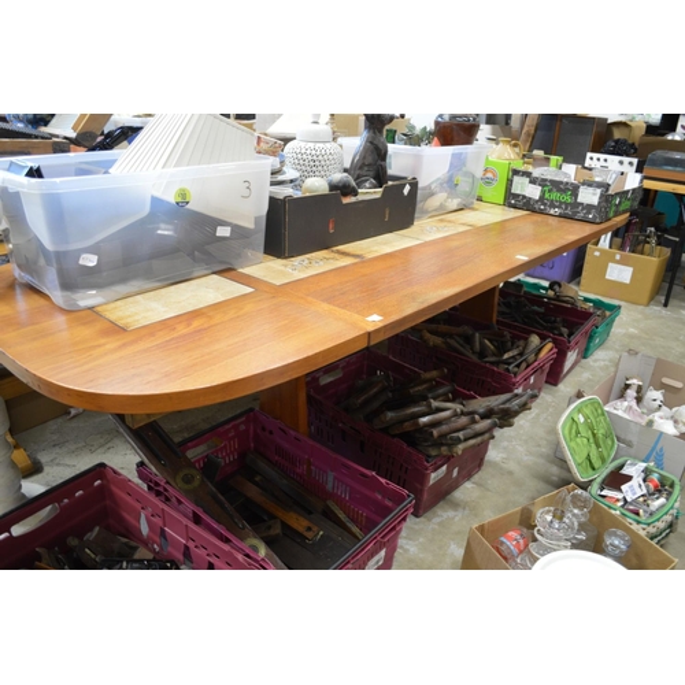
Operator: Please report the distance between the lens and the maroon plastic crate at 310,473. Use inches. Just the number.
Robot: 76
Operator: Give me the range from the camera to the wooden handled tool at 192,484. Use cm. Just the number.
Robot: 174
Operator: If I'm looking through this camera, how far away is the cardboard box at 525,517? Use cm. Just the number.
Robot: 192
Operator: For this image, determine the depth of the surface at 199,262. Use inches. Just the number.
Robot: 67
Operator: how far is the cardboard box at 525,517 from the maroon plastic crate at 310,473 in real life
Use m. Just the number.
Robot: 0.51
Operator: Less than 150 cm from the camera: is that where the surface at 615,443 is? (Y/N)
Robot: N
